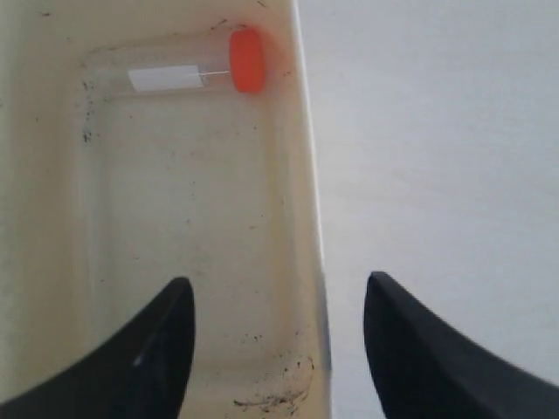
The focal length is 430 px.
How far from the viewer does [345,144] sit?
0.254 meters

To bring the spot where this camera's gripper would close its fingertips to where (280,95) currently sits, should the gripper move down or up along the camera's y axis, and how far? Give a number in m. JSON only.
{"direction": "up", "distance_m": 0.088}

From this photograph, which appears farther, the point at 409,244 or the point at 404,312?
the point at 409,244

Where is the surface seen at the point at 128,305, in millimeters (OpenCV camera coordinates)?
(-93, 72, 270)

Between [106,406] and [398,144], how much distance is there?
0.713 feet

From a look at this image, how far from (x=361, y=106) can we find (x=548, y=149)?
103mm

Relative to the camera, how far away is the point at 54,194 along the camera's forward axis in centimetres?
27.0

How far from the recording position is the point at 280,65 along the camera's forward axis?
0.840 feet

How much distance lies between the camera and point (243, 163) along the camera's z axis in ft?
0.854

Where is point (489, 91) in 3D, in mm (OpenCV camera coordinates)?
(118, -55, 242)

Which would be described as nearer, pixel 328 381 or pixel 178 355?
pixel 178 355

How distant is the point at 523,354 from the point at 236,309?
0.525 feet

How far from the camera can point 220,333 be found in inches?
10.19

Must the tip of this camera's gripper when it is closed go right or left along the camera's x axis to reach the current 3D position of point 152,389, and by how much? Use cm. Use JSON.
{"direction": "left", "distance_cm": 2.4}

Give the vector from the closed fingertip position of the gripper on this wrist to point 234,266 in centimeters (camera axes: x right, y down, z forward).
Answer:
(-2.6, 1.4, 13.8)

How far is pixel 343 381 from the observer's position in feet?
0.817

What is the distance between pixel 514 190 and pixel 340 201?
0.095 metres

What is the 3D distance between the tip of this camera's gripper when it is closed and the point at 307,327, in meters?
0.141

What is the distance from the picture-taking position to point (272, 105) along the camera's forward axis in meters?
0.258

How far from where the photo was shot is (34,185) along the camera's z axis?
261 mm

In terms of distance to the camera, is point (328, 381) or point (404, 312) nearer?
point (404, 312)

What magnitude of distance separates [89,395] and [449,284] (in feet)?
0.713

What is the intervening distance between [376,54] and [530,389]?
0.715 ft

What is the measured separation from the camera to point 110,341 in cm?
8.3

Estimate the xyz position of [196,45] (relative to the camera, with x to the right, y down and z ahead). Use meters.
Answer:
(-0.050, -0.088, 0.263)
